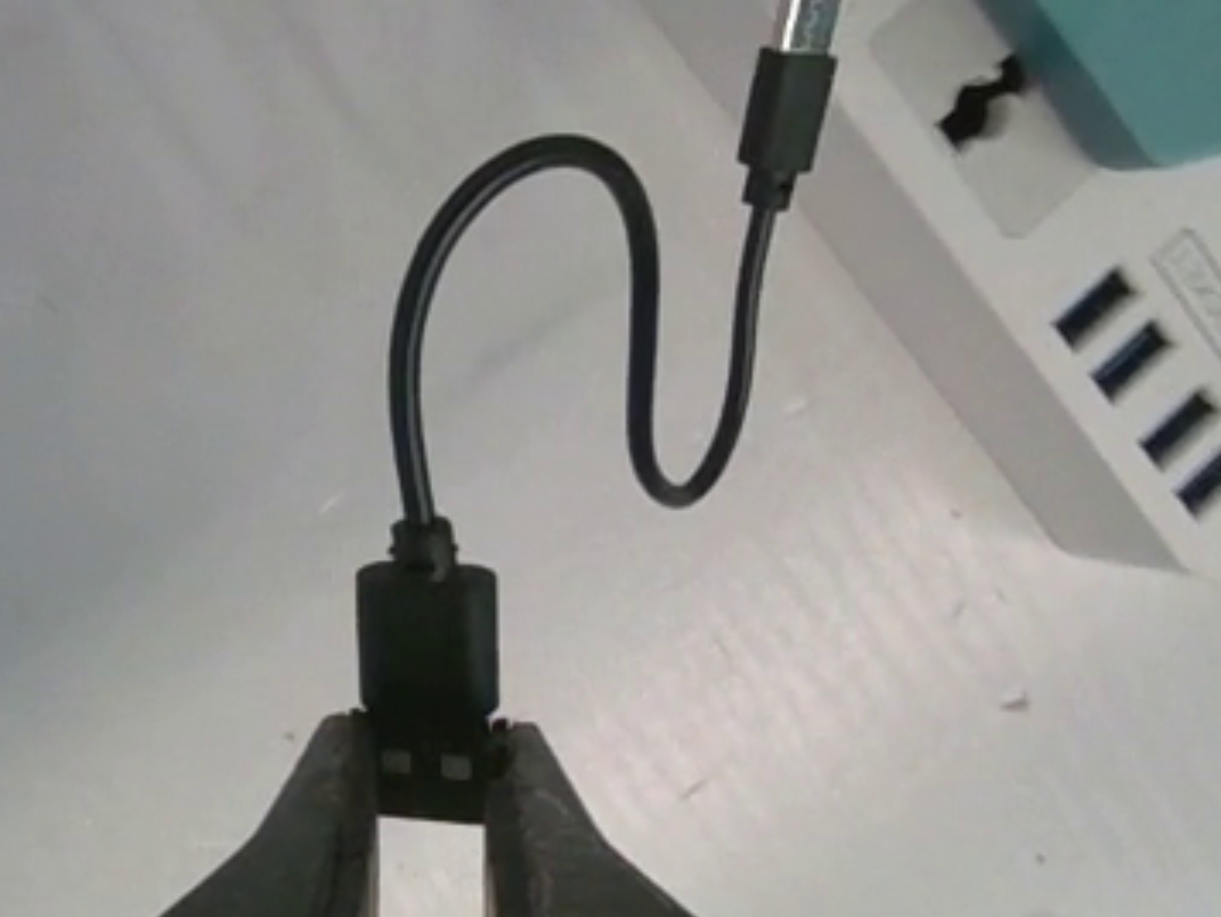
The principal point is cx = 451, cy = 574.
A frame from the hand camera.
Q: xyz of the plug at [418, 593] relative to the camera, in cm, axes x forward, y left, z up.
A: (13.8, 0.3, -0.2)
